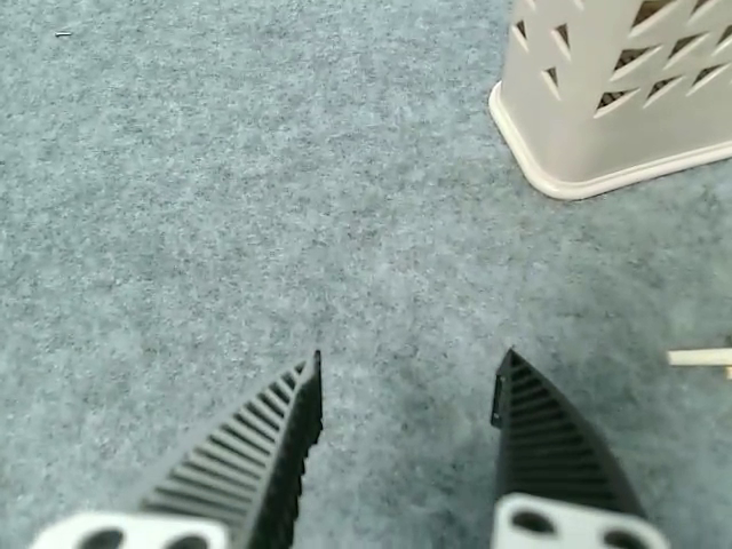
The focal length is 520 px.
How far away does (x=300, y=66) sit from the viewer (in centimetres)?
21.7

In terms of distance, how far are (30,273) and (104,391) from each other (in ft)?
0.18

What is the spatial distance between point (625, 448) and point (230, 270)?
0.14m

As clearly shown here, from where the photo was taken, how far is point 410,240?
0.595ft

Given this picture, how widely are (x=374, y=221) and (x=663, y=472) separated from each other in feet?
0.39

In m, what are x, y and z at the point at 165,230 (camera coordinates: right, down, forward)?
(-0.069, -0.014, 0.188)

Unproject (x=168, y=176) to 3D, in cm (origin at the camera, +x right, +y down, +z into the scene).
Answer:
(-7.2, -3.6, 19.8)

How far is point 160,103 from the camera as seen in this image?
0.21m

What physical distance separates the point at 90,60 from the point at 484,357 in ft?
0.68

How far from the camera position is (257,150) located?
0.20m

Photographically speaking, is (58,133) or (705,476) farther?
(58,133)

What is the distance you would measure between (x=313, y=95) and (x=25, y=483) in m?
0.17

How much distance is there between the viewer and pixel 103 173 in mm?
201

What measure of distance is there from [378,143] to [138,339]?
0.11 meters

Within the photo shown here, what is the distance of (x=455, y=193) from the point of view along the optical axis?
7.40 inches

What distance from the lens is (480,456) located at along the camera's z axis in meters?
0.16

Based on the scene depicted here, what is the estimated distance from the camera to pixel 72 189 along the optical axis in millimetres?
200

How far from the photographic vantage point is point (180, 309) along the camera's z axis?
0.18 metres

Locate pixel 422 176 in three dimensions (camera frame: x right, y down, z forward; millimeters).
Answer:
(24, -34, 191)
